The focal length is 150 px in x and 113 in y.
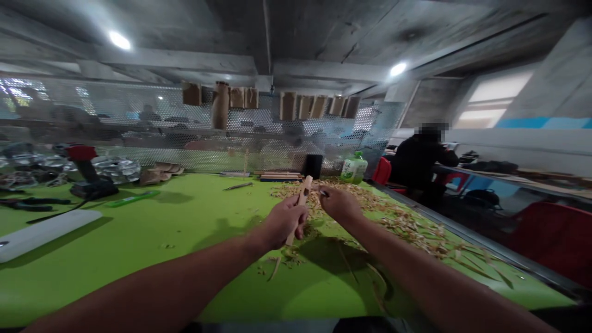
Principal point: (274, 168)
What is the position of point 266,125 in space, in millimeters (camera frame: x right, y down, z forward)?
(-177, -1296, 3296)

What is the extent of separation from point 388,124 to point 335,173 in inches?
15.91

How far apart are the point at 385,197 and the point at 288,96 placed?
2.230 feet

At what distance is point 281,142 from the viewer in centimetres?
149.8

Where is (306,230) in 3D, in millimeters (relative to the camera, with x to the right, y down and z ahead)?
(82, 209, 375)

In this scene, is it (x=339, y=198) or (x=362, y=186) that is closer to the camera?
(x=339, y=198)

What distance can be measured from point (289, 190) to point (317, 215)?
0.197 meters

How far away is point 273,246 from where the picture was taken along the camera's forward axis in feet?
0.809

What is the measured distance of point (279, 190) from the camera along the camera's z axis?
610 mm

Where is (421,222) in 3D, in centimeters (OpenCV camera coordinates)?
(42.8, 20.8, 42.8)

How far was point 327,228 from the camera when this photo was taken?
0.387 metres

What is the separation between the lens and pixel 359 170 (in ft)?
2.279

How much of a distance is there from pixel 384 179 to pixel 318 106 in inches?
57.99

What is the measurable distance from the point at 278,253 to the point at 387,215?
38.8 cm

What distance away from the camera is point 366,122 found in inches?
28.02

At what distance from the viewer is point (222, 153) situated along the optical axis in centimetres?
115.9

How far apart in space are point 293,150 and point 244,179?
0.774m

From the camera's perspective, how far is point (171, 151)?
109.5 cm

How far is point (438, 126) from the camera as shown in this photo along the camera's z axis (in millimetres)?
1564
